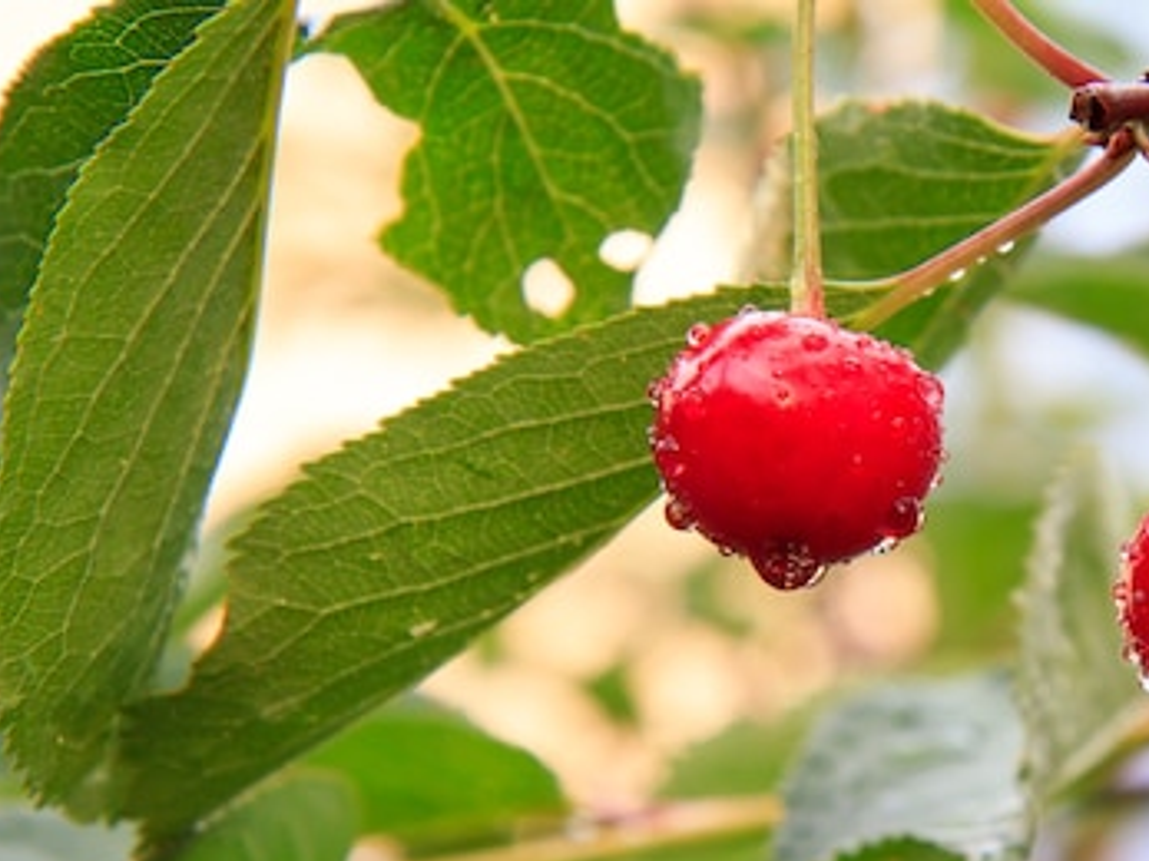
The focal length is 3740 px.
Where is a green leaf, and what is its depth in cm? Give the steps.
Pixel: (405, 557)
Opposite edges: (120, 803), (743, 293)
Apparent size = sqrt((743 - 120)^2 + (803 - 293)^2) = 805 px
Real size ≈ 5.5 cm
Depth = focal length * real size / apparent size = 3740 * 5.5 / 805 = 25.6 cm
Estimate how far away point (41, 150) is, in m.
0.255
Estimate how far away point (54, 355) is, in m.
0.242
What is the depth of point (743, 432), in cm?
23.2
